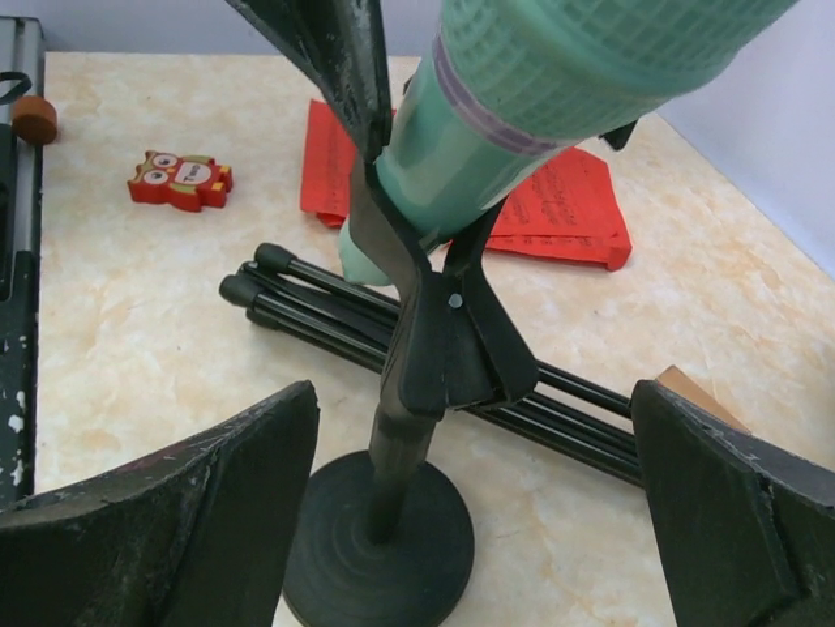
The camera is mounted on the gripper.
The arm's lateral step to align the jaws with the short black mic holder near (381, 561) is 0.055 m to the left.
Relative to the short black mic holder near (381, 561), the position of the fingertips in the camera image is higher.
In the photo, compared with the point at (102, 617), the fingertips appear higher.
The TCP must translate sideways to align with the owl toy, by 0.247 m to the left.
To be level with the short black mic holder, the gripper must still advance 0.015 m.
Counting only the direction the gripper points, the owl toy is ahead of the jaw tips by 0.297 m.
